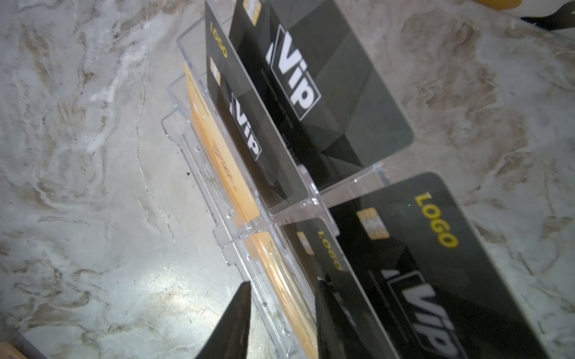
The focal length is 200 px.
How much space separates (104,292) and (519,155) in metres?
0.359

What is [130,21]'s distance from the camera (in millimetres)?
192

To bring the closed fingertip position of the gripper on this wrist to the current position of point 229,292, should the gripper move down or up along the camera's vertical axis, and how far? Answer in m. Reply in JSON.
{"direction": "down", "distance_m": 0.040}

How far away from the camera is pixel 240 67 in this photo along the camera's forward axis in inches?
3.29

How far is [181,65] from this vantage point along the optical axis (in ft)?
0.602

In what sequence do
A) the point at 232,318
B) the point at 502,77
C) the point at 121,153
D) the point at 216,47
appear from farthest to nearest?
the point at 121,153 > the point at 502,77 > the point at 216,47 > the point at 232,318

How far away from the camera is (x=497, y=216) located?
14.8cm

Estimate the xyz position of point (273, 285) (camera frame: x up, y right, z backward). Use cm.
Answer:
(-7.7, -0.8, -15.4)

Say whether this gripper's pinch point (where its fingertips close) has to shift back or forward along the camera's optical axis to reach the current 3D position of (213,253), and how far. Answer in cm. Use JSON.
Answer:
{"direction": "forward", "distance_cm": 7.8}

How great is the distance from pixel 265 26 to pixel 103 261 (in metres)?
0.231

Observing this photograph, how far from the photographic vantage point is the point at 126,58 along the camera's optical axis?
7.51 inches

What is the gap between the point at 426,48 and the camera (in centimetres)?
15.9

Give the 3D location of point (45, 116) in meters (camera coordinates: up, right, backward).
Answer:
(0.058, -0.237, -0.199)

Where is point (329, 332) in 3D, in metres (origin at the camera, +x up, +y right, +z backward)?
(-0.049, 0.015, -0.068)

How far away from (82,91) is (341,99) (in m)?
0.257

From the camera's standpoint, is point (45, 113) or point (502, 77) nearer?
point (502, 77)

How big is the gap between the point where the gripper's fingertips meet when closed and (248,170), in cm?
6.3

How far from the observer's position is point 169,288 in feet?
0.580

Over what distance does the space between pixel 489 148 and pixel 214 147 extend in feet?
0.671

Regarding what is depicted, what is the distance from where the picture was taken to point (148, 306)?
0.178m

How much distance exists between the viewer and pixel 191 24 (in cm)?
18.5

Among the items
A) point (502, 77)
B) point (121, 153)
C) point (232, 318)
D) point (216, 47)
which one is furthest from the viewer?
point (121, 153)

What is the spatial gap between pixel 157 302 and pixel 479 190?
0.277 meters

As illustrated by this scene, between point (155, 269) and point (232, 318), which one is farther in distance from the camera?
point (155, 269)

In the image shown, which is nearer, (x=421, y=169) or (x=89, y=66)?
(x=421, y=169)

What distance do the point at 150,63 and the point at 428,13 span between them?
0.793 feet

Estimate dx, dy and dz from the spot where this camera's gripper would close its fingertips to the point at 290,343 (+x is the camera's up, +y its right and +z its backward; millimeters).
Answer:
(-74, 6, -68)
